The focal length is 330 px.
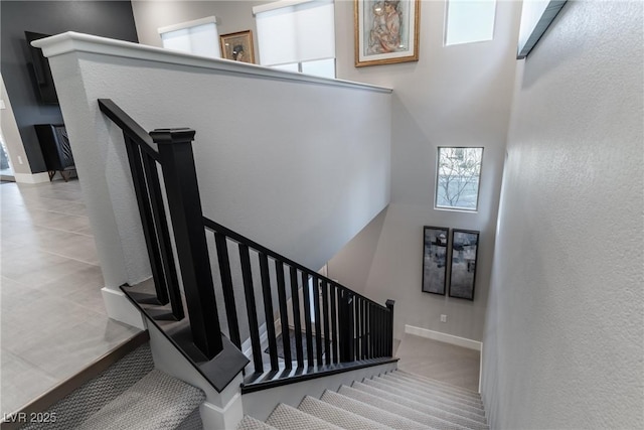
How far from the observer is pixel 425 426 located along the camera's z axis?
2.25m

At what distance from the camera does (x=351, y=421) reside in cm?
189

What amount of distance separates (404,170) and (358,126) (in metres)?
1.82

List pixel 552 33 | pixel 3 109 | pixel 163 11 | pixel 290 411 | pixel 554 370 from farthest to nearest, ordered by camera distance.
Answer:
pixel 163 11
pixel 3 109
pixel 290 411
pixel 552 33
pixel 554 370

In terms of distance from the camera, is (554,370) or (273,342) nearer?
(554,370)

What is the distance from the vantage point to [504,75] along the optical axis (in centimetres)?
436

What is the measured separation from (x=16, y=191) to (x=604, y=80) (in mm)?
5932

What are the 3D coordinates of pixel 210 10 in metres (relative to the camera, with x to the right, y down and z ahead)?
(-2.02, -3.71, 5.93)

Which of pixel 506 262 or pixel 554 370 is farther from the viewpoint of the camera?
pixel 506 262

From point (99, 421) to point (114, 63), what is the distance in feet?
4.41

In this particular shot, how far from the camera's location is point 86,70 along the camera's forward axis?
1161 millimetres

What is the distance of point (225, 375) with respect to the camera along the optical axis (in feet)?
4.17

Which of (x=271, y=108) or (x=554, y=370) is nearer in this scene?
(x=554, y=370)

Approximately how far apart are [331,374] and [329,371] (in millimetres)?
55

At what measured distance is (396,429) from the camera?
2.11 metres

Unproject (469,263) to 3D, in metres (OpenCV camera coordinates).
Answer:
(2.39, 0.78, 5.29)

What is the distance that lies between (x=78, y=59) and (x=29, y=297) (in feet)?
4.56

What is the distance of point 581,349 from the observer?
74 centimetres

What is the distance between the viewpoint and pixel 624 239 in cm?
56

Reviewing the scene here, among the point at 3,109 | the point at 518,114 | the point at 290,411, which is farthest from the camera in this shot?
the point at 3,109

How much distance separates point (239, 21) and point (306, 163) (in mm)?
4482

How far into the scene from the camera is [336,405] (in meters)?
2.33

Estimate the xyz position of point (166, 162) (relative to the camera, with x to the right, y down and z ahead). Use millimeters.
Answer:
(-510, -172, 1072)
